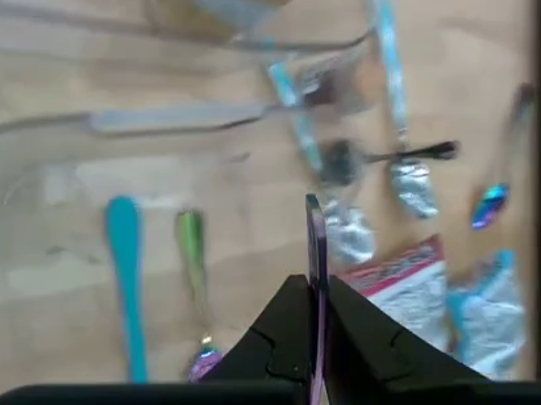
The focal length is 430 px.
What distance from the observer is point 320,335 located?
0.291 feet

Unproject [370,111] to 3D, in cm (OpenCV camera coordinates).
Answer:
(8.1, -7.4, 34.7)

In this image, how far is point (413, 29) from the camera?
369 mm

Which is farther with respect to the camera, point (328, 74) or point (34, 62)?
point (328, 74)

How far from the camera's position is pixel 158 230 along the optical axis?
0.26 m

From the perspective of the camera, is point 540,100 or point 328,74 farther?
point 540,100

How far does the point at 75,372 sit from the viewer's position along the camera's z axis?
23.7 centimetres

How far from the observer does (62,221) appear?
0.761 ft

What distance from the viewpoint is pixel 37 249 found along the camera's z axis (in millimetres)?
226

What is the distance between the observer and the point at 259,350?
6.6 cm

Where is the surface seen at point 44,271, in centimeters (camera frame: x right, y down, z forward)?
(-12.2, 3.7, 22.7)

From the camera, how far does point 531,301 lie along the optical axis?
0.48 meters

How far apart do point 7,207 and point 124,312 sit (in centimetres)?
8.6

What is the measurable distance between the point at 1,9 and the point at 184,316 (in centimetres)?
19.6

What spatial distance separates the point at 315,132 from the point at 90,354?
0.687ft

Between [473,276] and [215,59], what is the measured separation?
0.31 metres

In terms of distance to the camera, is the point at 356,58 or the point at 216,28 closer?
the point at 216,28

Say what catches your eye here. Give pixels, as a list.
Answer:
- thin iridescent purple utensil (313, 237)
